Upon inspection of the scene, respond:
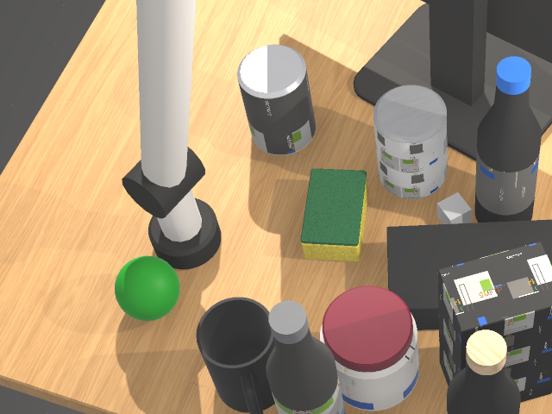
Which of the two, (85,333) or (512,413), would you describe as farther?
(85,333)

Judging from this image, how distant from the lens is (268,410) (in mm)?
1079

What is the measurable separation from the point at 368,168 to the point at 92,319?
0.34 meters

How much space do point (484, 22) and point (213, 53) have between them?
0.35 metres

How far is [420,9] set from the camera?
1325 mm

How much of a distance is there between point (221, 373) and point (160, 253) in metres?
0.20

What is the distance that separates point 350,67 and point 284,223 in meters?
0.23

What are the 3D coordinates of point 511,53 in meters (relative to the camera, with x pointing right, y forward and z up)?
(0.271, 1.270, 0.177)

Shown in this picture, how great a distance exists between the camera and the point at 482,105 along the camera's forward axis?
123.5cm

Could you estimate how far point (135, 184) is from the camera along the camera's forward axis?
3.507 ft

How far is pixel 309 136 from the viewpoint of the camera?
1.24 metres

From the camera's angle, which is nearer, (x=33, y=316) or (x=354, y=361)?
(x=354, y=361)

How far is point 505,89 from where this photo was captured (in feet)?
3.21

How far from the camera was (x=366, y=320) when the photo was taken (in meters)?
1.01

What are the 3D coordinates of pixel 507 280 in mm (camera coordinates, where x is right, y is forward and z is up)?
(192, 917, -61)

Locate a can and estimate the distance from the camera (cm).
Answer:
(277, 99), 115.9 cm

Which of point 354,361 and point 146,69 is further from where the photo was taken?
point 354,361

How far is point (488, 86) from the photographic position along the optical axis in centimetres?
124.8
